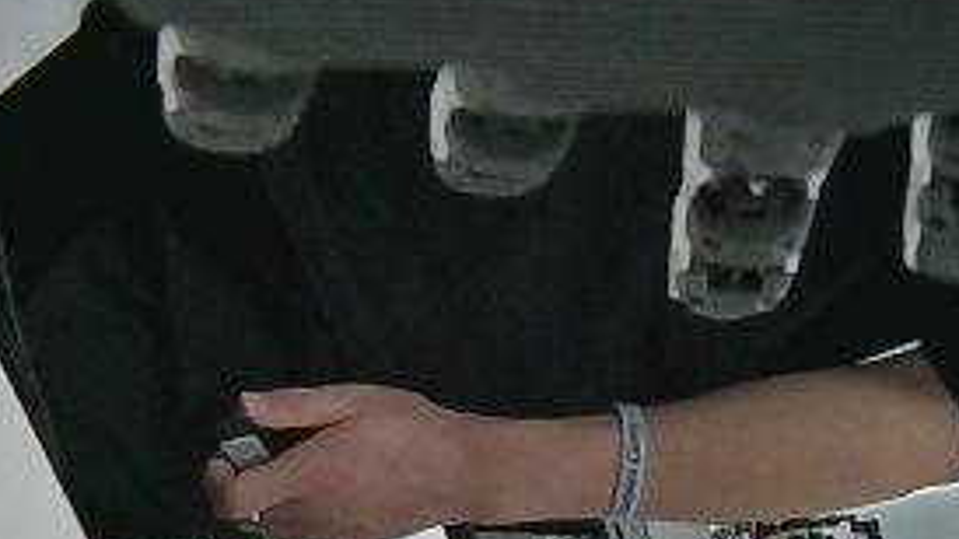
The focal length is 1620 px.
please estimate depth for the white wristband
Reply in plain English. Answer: The depth is 0.927 m.
